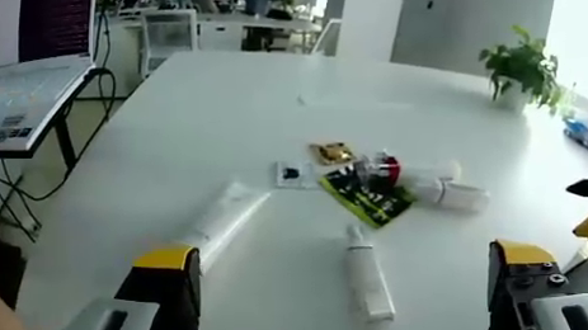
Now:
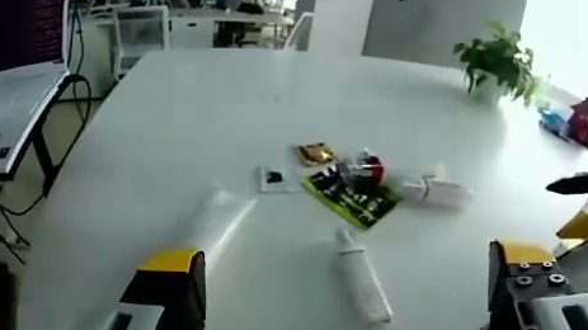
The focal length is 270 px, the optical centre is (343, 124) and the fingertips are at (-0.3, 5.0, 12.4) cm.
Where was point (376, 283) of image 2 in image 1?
[382, 281]
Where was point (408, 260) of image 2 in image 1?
[418, 260]
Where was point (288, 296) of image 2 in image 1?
[292, 290]
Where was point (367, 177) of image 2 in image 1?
[384, 176]
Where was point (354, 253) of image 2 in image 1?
[362, 249]
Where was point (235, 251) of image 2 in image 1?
[244, 244]
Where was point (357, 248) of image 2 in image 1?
[365, 244]
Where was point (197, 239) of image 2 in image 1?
[207, 228]
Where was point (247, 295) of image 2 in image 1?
[250, 286]
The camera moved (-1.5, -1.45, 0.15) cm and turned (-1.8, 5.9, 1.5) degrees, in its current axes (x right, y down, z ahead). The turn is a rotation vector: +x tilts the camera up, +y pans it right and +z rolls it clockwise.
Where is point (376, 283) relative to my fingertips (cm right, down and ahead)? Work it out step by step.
In image 1: (382, 281)
Lens distortion: large, but it has little effect on this depth
Without the rotation = (382, 281) rotated by (1.8, -5.9, -1.5) degrees = (357, 268)
Parallax in x = 357 - 376 = -19 px
Pixels from centre = 357 - 343 = 14 px
Depth = (focal length · move right - pixels from centre · move ahead) / parallax = (270 · (-1.5) - 14 · 0.15) / (-19) = (-405 - 2.1) / (-19) = -407.1 / (-19) = 21.4 cm
Right of the camera ≈ 3.0 cm
Down from the camera ≈ 14.5 cm
Offset = (right, down, depth) - fingertips = (3.0, 14.5, 21.4) - (-0.3, 5.0, 12.4) = (3.3, 9.5, 9.0) cm
Between the fingers? no
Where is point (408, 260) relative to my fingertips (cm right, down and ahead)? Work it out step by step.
In image 1: (418, 260)
Lens distortion: too large to triangulate
Depth ≈ 28.4 cm
Right of the camera ≈ 7.6 cm
Down from the camera ≈ 16.2 cm
Offset = (right, down, depth) - fingertips = (7.6, 16.2, 28.4) - (-0.3, 5.0, 12.4) = (7.9, 11.2, 16.0) cm
Between the fingers? no
